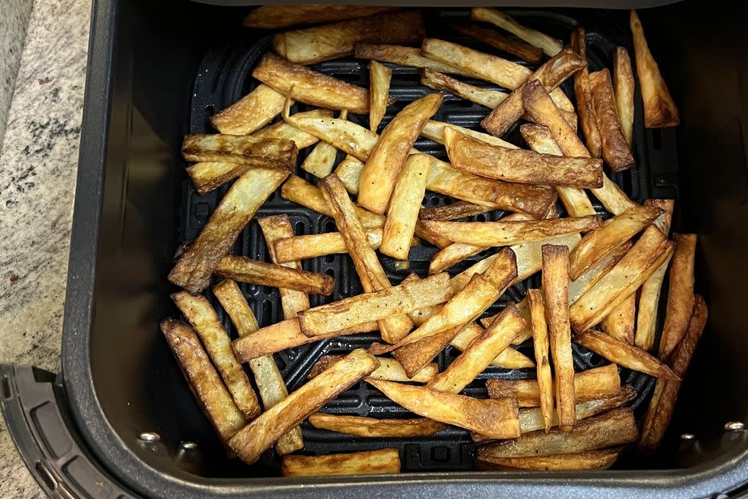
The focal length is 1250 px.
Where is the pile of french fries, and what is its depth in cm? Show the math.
Location: (471, 260)
Opposite edges: (212, 214), (693, 283)
Size in the image = sqrt((693 - 212)^2 + (283 - 214)^2) = 486 px
Real size: about 19.6 cm
Depth = focal length * real size / size in the image = 1250 * 19.6 / 486 = 50.4 cm
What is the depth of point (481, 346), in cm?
48.3
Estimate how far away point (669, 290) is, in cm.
50.8
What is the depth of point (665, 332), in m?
0.501
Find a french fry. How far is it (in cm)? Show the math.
Location: (559, 330)
Opposite edges: (552, 244), (568, 427)
Size in the image = sqrt((568 - 552)^2 + (427 - 244)^2) = 184 px
Real size: about 7.0 cm
Depth = focal length * real size / size in the image = 1250 * 7.0 / 184 = 47.6 cm
